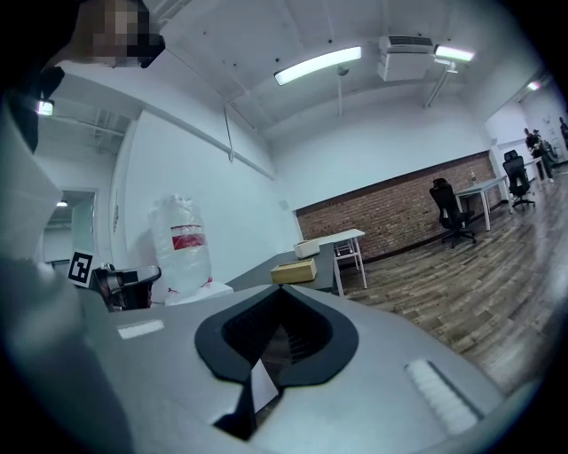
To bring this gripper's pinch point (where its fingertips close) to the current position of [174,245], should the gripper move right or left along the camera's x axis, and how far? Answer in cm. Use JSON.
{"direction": "left", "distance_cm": 43.8}

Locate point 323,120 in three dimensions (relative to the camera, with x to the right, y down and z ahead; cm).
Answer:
(82.6, -219.2, 233.5)

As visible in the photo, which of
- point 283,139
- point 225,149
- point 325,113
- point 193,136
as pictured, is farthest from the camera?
point 283,139

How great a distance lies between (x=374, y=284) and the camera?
1.493 m

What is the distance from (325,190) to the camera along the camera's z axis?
2417mm

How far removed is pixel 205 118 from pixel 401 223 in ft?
11.005

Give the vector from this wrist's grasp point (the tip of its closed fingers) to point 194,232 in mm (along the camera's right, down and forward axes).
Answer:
(-388, -16, 422)

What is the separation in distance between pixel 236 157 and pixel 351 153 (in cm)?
203.1

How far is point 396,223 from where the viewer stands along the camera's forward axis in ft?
6.767

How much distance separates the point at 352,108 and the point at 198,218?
11.091 ft

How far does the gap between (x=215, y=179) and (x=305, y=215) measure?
1.905 meters

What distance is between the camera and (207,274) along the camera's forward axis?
54.2 centimetres

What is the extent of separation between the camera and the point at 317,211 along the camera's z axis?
2603 millimetres

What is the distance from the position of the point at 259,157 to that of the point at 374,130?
7.522 feet

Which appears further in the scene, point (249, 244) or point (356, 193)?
point (356, 193)

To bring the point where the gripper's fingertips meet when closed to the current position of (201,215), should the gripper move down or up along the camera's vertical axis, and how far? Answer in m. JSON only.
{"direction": "up", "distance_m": 0.117}

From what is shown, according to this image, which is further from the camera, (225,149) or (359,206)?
(359,206)

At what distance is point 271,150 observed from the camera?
2785 millimetres

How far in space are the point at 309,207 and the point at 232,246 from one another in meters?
1.885

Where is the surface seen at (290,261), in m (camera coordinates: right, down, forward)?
(0.060, 0.336, 1.198)

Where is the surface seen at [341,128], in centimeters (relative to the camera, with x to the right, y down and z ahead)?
(114.4, -193.4, 222.7)

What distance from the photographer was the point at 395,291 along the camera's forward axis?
1.165 meters

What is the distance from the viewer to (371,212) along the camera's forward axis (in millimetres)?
2235

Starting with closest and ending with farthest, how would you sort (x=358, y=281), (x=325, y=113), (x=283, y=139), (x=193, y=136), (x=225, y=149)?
(x=193, y=136) → (x=225, y=149) → (x=358, y=281) → (x=325, y=113) → (x=283, y=139)

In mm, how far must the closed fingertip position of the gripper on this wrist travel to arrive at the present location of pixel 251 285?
762

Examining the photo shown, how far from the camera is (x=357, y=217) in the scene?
2331 mm

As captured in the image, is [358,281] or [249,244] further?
[358,281]
